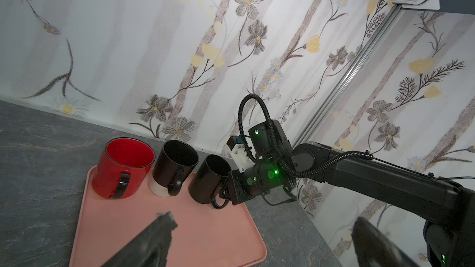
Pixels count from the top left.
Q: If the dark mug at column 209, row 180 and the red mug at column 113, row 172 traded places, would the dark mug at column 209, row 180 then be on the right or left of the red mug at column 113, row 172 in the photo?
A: Left
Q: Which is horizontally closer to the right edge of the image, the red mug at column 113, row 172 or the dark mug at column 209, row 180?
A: The dark mug
